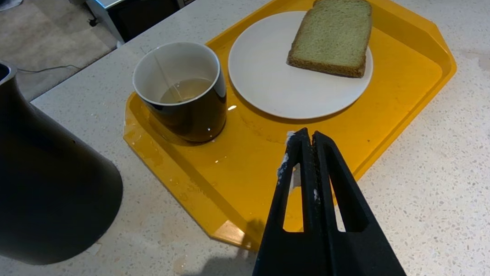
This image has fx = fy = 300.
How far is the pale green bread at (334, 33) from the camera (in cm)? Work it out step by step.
True size: about 10.1 cm
Endpoints: (299, 27), (369, 40)
Size in the image = sqrt((369 - 299)^2 + (40 - 27)^2) = 71 px
Depth = focal length * true size / size in the image = 300 * 10.1 / 71 = 42.7 cm
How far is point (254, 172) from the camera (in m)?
0.356
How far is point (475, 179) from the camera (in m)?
0.351
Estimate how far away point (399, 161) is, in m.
0.364
